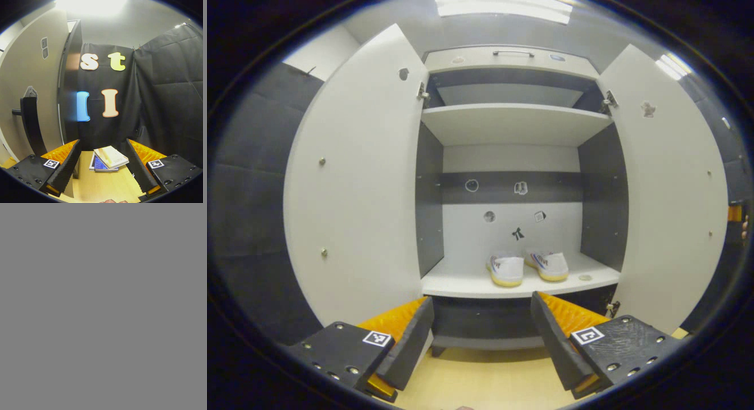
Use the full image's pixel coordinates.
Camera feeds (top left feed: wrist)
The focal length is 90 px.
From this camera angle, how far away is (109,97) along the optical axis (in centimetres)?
80.6

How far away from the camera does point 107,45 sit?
881 mm

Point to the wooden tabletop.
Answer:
[100,183]

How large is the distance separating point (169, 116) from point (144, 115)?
1.057 ft

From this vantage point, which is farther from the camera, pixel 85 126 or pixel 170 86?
pixel 85 126

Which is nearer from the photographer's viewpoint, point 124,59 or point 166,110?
point 166,110

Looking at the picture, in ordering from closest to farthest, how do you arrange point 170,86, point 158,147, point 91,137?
point 170,86 < point 158,147 < point 91,137

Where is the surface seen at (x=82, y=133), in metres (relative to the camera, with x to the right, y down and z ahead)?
(-0.169, 0.311, 0.723)

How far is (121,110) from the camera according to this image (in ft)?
2.749

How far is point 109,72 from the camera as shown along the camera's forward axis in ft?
2.740

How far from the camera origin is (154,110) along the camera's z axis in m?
0.638

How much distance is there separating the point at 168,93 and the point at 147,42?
2.202 feet

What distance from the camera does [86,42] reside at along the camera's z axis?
0.856m

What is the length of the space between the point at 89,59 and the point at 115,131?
83.5 cm

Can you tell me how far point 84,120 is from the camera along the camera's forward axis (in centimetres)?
69.6

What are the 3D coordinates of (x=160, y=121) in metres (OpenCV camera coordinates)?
(0.444, 0.165, 0.555)

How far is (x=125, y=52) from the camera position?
901 millimetres

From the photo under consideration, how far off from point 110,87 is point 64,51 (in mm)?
602
